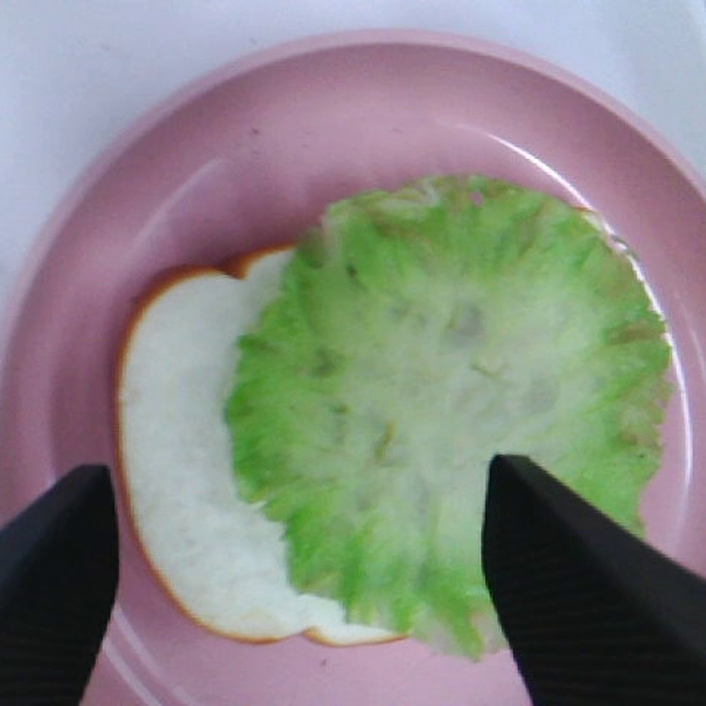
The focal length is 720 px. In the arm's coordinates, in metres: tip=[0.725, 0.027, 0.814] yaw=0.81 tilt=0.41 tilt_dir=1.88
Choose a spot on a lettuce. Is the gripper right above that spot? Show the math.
Lettuce: at (446, 397)
Where the gripper would land: (246, 453)
Error right in the image ≈ 0.050 m
Error up in the image ≈ 0.013 m
Image right, in the arm's axes = (cos(yaw), sin(yaw)) = (cos(0.81), sin(0.81)) = (0.689, 0.724)
Image up, in the arm's axes = (-sin(yaw), cos(yaw)) = (-0.724, 0.689)
Move = error right × image right + error up × image up = 0.050 × (0.689, 0.724) + 0.013 × (-0.724, 0.689) = (0.025, 0.045) m
Goal = tip + move = (0.725, 0.027) + (0.025, 0.045) = (0.750, 0.072) m
Distance to move = √(0.025² + 0.045²) = 0.051 m
Lined up (within 0.02 m)? 0.051 ≥ 0.02, so no
